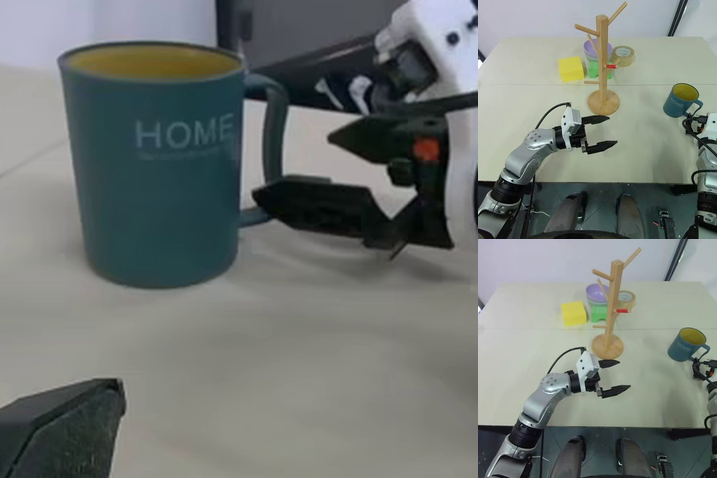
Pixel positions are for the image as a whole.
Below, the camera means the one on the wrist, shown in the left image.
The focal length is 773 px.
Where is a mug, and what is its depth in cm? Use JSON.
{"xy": [153, 160], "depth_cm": 32.0}
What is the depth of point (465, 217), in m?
0.339
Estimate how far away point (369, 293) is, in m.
0.369
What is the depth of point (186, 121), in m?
0.318
